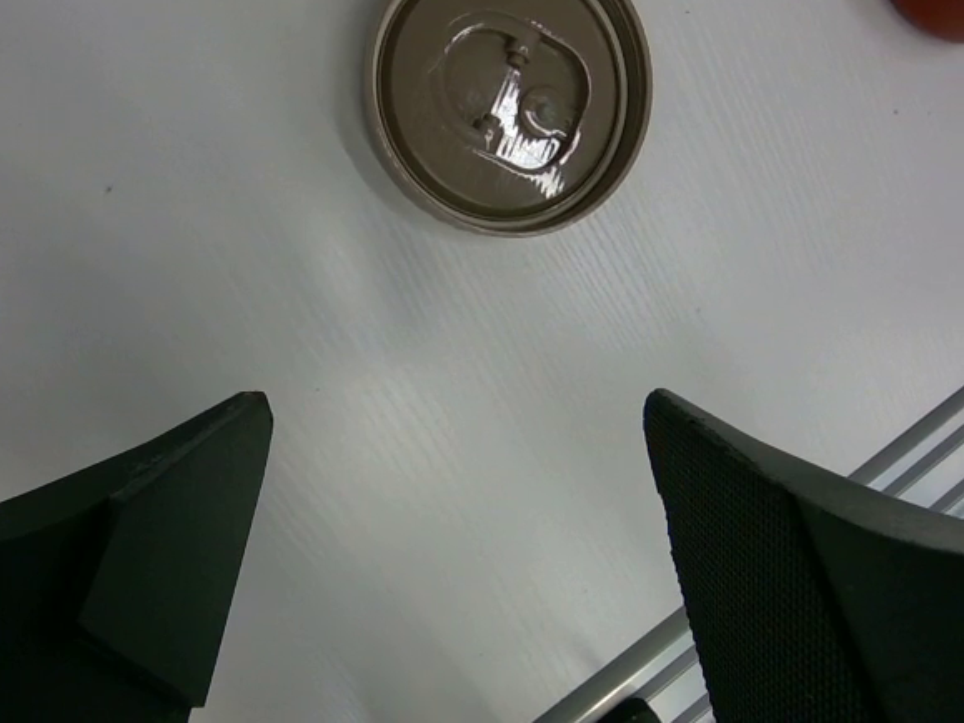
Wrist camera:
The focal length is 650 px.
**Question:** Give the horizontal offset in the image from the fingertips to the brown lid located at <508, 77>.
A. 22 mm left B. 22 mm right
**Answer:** B

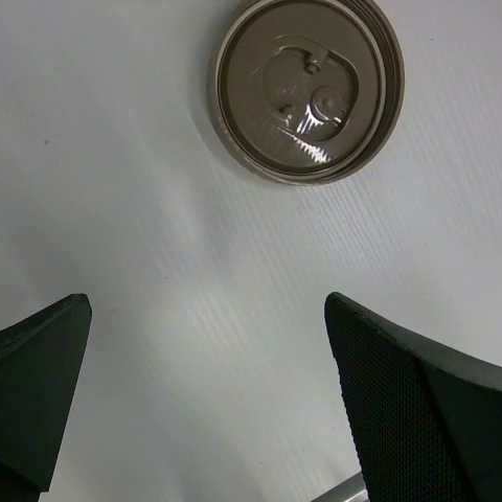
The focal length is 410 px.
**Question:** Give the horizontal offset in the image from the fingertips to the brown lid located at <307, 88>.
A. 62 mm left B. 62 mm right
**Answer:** B

